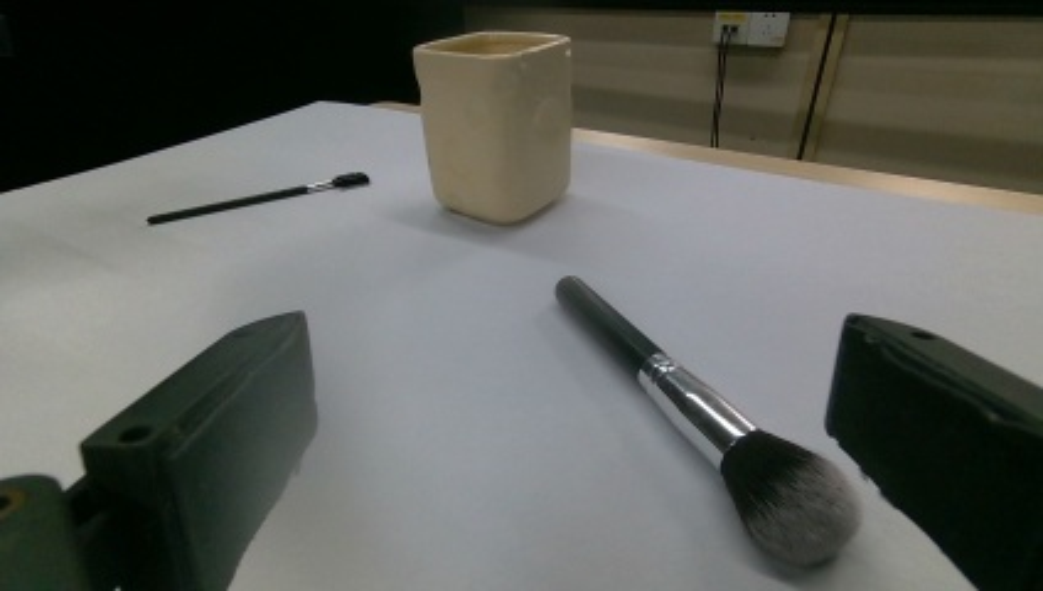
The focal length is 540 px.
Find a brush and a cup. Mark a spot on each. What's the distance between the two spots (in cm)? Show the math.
Brush: at (795, 498), depth ≈ 15.4 cm
Cup: at (493, 75), depth ≈ 30.2 cm
Offset in the image plane ≈ 20.7 cm
Depth offset = 30.2 - 15.4 = 14.8 cm
Total distance = √(offset in the image plane² + depth offset²) = √(20.7² + 14.8²) = 25.4 cm
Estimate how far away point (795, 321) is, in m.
0.26
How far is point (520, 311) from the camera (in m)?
0.28
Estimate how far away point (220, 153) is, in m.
0.53
